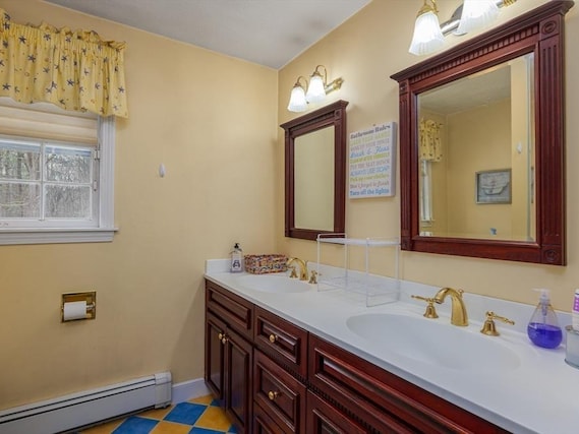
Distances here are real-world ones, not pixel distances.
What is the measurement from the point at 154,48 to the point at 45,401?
2.15 meters

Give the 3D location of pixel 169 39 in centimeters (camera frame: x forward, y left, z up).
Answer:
(206, 78, 116)

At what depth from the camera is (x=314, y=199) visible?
2.09 metres

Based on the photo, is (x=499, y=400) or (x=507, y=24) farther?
(x=507, y=24)

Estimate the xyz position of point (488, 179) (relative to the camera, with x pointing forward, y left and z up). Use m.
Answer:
(1.22, -0.74, 0.14)

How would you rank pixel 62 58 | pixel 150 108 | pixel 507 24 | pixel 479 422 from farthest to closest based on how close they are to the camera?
pixel 150 108, pixel 62 58, pixel 507 24, pixel 479 422

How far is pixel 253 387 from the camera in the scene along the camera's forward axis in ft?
4.98

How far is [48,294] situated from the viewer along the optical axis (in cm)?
172

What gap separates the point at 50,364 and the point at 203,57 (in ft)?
6.88

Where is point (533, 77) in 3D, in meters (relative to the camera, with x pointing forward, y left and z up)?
(1.10, -0.81, 0.46)

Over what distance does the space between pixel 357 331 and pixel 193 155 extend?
61.2 inches

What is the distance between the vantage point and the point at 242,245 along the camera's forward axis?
7.71 ft

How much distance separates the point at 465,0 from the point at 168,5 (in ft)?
4.75

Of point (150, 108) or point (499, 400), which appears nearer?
point (499, 400)

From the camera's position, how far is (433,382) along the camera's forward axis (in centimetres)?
75

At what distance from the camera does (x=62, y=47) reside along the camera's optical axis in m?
1.70

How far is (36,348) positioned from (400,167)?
2.12 metres

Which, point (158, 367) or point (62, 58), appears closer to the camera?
point (62, 58)

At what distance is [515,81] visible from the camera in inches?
45.3

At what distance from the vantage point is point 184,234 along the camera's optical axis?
6.97 ft

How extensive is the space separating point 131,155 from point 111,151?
0.11m

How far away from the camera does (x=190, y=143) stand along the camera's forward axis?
2140 mm

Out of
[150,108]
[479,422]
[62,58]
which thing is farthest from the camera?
[150,108]
